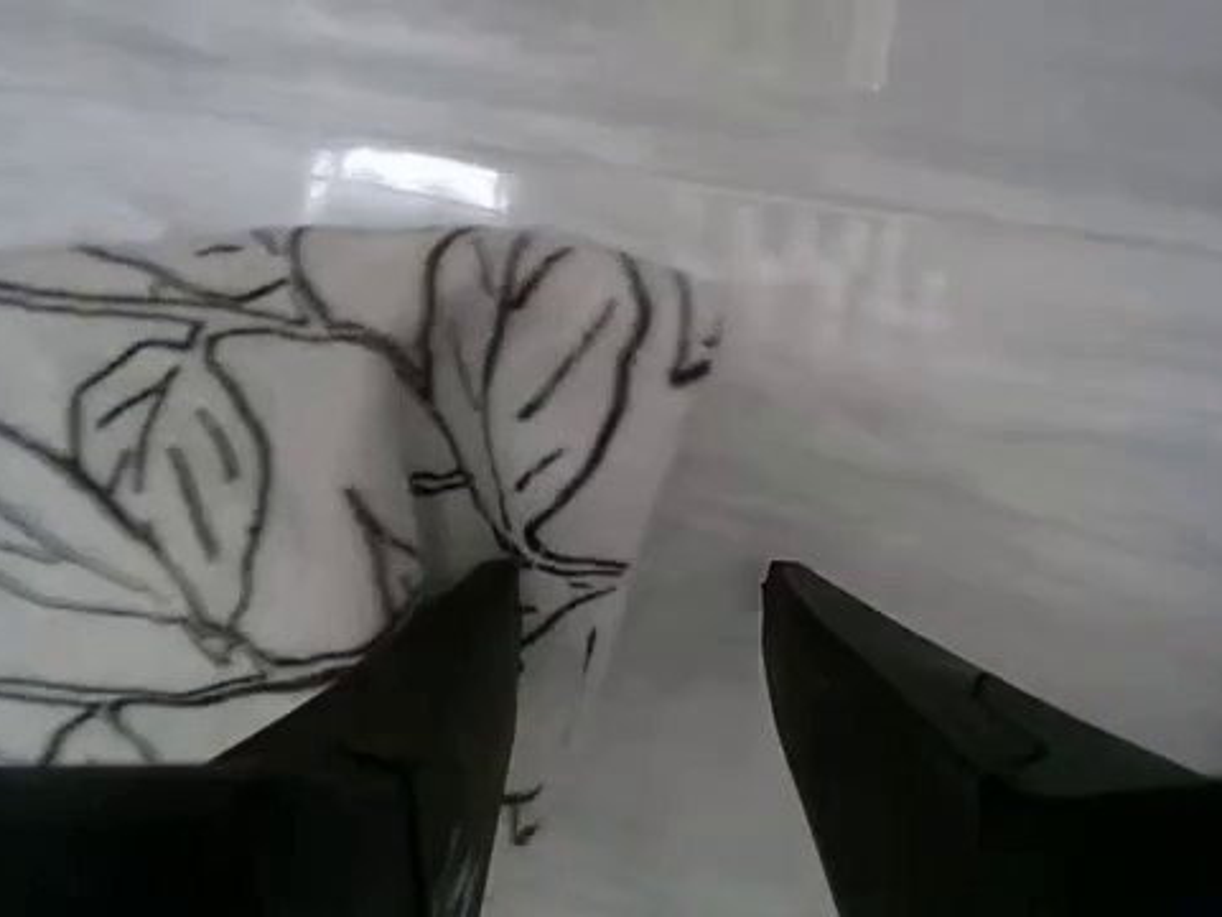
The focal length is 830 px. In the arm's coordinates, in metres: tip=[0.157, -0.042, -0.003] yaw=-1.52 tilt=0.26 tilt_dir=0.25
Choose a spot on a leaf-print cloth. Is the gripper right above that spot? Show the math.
Leaf-print cloth: pixel (128, 467)
Spot straight below the gripper: (637, 601)
Error right in the image ≈ -0.064 m
Error up in the image ≈ 0.018 m
Image right, in the arm's axes = (cos(yaw), sin(yaw)) = (cos(-1.52), sin(-1.52)) = (0.051, -0.999)
Image up, in the arm's axes = (-sin(yaw), cos(yaw)) = (0.999, 0.051)
Move = error right · image right + error up · image up = -0.064 · (0.051, -0.999) + 0.018 · (0.999, 0.051) = (0.015, 0.065) m
Target = tip + move = (0.157, -0.042) + (0.015, 0.065) = (0.172, 0.023) m
Length of the move = √(0.015² + 0.065²) = 0.067 m
Lined up (within 0.02 m)? 0.067 ≥ 0.02, so no
